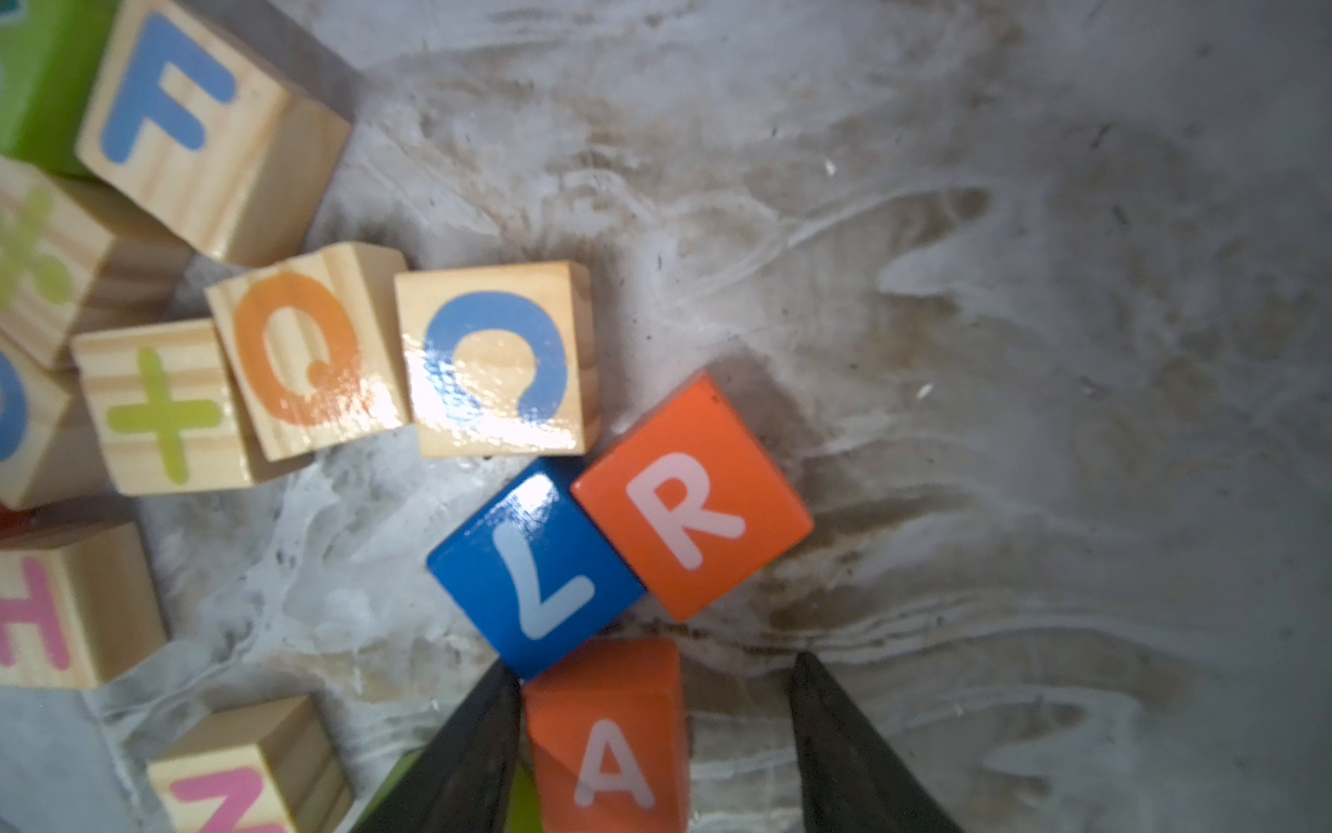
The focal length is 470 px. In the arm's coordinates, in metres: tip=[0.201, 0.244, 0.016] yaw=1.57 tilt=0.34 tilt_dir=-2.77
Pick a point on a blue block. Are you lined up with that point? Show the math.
Blue block: at (534, 574)
Spot straight below the gripper: (658, 679)
Error right in the picture ≈ -0.021 m
Error up in the picture ≈ 0.026 m
Picture right, in the arm's axes = (cos(yaw), sin(yaw)) = (cos(1.57), sin(1.57)) = (0.001, 1.000)
Picture up, in the arm's axes = (-sin(yaw), cos(yaw)) = (-1.000, 0.001)
Move = error right · picture right + error up · picture up = -0.021 · (0.001, 1.000) + 0.026 · (-1.000, 0.001) = (-0.026, -0.021) m
Target = tip + move = (0.201, 0.244) + (-0.026, -0.021) = (0.175, 0.223) m
Distance to move = √((-0.026)² + (-0.021)²) = 0.033 m
Lined up (within 0.02 m)? 0.033 ≥ 0.02, so no
